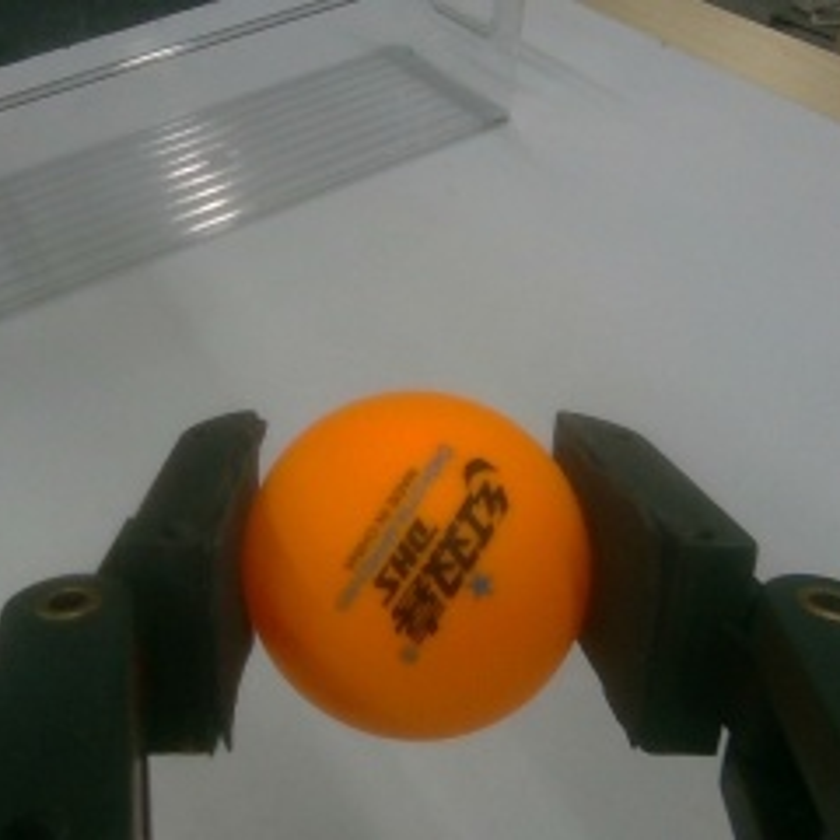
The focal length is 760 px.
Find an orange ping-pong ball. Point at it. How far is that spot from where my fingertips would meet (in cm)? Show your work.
Where the fingertips would meet: pixel (398, 464), depth ~ 11.2 cm
Orange ping-pong ball: pixel (414, 547), depth ~ 7.5 cm
Forward = object depth - fingertip depth = 7.5 - 11.2 = -3.7 cm
Right of the fingertips ~ -0.1 cm
Down from the fingertips ~ 0.6 cm
Total distance = sqrt(forward**2 + right**2 + down**2) = sqrt((-3.7)**2 + (-0.1)**2 + 0.6**2) = 3.7 cm
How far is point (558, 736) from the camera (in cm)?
17.3
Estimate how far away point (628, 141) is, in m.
0.326
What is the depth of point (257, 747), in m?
0.175
